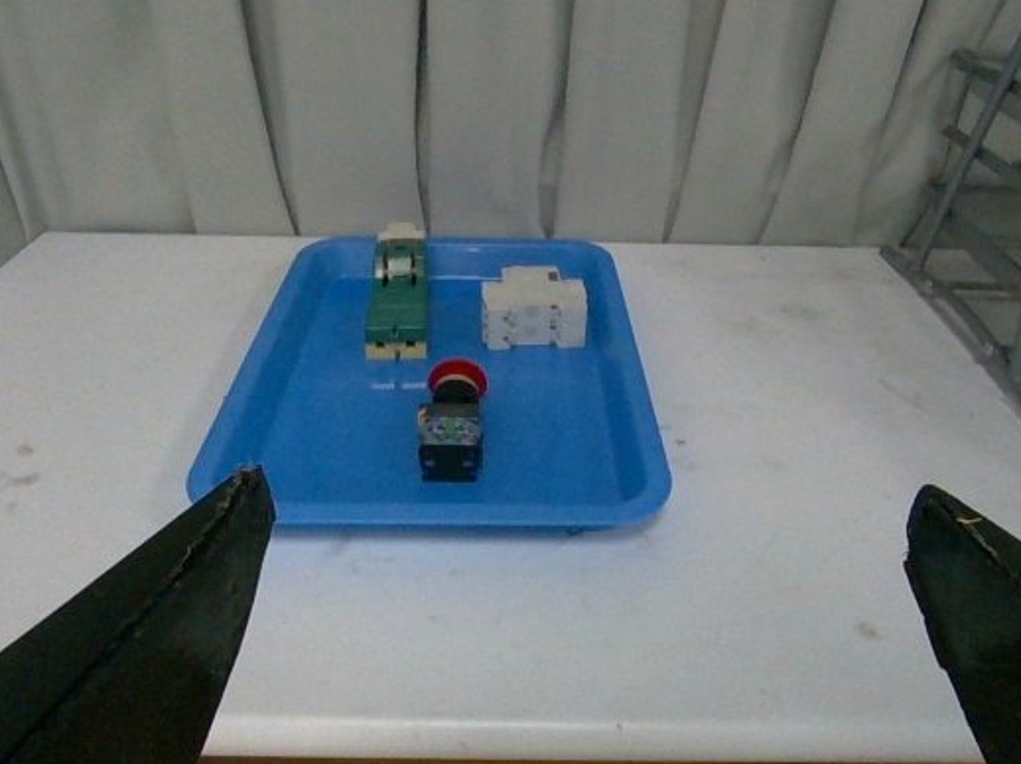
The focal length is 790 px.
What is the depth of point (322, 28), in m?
0.62
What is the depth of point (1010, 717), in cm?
8.1
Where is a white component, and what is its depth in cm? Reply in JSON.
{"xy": [535, 306], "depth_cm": 58.0}
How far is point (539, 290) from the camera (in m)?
0.59
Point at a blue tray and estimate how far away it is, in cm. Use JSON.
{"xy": [320, 414], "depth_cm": 52.6}
